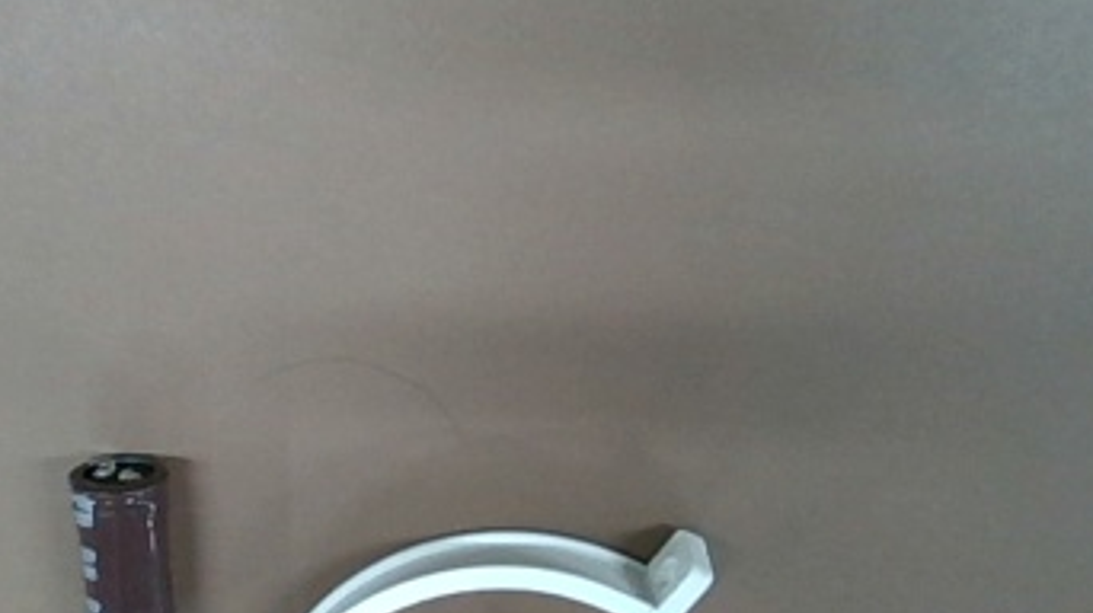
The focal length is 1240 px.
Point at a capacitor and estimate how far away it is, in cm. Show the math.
Location: (119, 486)
Edges: (83, 568), (166, 564)
Size in pixels = sqrt((166 - 83)^2 + (568 - 564)^2) = 83 px
Physical size: about 2.4 cm
Distance from the camera = focal length * physical size / size in pixels = 1240 * 2.4 / 83 = 35.9 cm
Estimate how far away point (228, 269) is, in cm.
36.4
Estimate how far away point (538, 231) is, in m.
0.359
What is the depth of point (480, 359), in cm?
37.0
